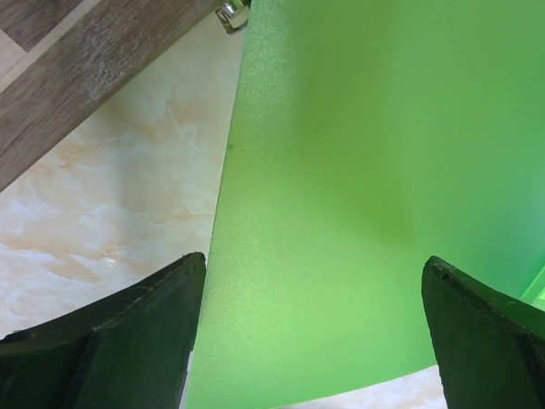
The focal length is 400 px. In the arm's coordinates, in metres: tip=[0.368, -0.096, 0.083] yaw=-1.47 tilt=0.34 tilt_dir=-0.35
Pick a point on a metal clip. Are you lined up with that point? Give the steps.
Metal clip: at (232, 13)
Spot straight below the gripper: (291, 184)
Gap right in the picture ~ -0.023 m
Gap up in the picture ~ 0.082 m
Picture right, in the arm's axes = (cos(yaw), sin(yaw)) = (cos(-1.47), sin(-1.47)) = (0.101, -0.995)
Picture up, in the arm's axes = (-sin(yaw), cos(yaw)) = (0.995, 0.101)
Move = gap right * picture right + gap up * picture up = -0.023 * (0.101, -0.995) + 0.082 * (0.995, 0.101) = (0.079, 0.031) m
Goal = tip + move = (0.368, -0.096) + (0.079, 0.031) = (0.447, -0.065) m
Length of the move = sqrt(0.079**2 + 0.031**2) = 0.085 m
Lined up (within 0.02 m)? 0.085 >= 0.02, so no
